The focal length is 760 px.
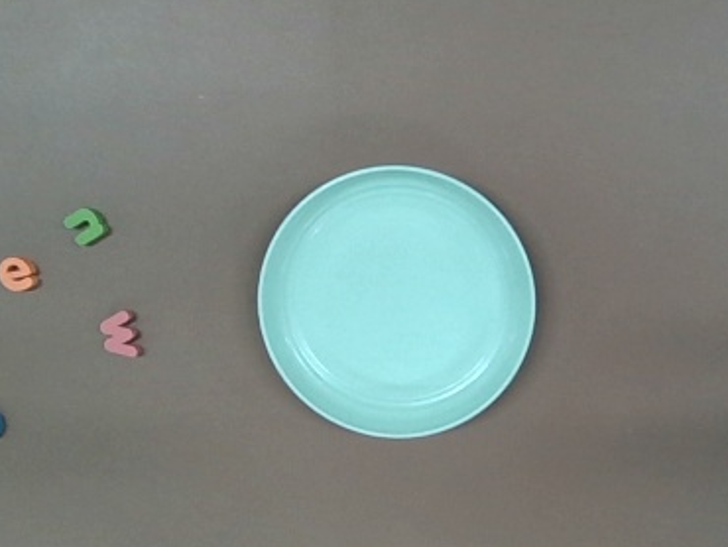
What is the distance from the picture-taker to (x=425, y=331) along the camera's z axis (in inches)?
22.22

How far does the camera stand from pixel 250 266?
58.0 cm

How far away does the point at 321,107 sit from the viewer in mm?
554

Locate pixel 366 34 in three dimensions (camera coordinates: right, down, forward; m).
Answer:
(0.003, -0.166, 0.542)

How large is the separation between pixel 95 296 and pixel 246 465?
0.569 feet

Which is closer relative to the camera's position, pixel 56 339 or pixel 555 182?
pixel 555 182

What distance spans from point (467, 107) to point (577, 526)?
1.090ft

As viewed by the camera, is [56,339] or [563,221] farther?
[56,339]

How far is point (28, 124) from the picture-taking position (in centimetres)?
58.6

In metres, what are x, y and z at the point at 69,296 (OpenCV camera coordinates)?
(-0.221, 0.018, 0.602)

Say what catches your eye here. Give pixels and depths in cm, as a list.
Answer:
- green plate [396,300]: 56.3 cm

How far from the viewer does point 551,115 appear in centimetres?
53.3

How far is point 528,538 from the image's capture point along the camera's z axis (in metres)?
0.58

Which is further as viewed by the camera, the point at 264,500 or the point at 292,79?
the point at 264,500

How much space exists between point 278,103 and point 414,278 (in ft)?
0.52

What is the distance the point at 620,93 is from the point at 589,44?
40mm

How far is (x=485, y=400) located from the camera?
54.9 cm

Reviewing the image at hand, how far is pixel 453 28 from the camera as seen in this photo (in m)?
0.53
